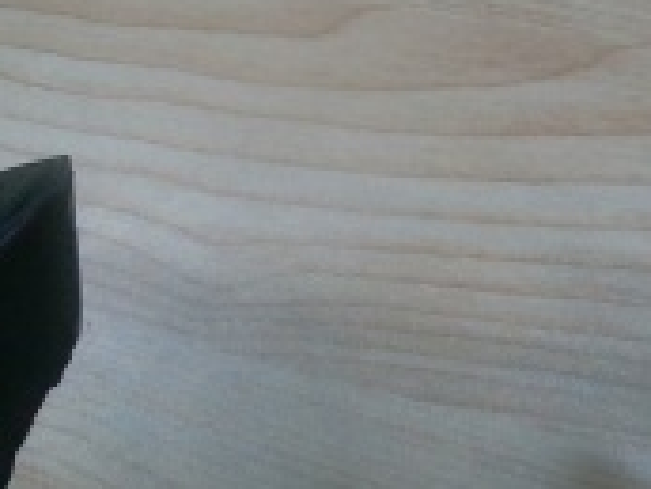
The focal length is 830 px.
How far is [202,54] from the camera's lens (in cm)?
16.9

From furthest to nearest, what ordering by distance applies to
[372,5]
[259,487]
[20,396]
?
[372,5], [259,487], [20,396]

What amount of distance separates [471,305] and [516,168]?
0.030 metres

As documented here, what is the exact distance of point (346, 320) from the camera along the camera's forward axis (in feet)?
0.434

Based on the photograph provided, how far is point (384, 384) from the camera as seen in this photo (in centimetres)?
12.6

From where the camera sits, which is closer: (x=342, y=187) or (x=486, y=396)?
(x=486, y=396)

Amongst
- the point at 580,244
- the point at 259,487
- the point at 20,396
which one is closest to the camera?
the point at 20,396

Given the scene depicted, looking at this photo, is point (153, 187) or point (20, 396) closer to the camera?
point (20, 396)

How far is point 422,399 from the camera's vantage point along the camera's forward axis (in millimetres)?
124

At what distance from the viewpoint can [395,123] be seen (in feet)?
0.512

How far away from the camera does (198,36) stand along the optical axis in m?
0.173

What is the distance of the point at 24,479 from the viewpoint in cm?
12.0

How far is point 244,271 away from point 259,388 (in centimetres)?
2.1

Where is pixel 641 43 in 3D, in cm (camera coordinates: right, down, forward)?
(6.4, -4.1, 16.5)

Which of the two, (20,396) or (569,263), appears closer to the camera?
(20,396)

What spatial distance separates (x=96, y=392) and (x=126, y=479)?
1.5 centimetres

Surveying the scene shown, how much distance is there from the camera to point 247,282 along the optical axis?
5.40 inches

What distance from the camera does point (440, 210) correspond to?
5.65 inches

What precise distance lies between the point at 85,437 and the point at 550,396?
69 mm

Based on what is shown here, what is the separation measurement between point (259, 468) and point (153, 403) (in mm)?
19

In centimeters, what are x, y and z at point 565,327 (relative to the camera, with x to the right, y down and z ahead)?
(3.7, 1.3, 13.0)

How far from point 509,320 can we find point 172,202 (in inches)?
2.43

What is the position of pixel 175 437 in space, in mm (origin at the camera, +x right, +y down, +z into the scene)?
(-22, 28, 123)
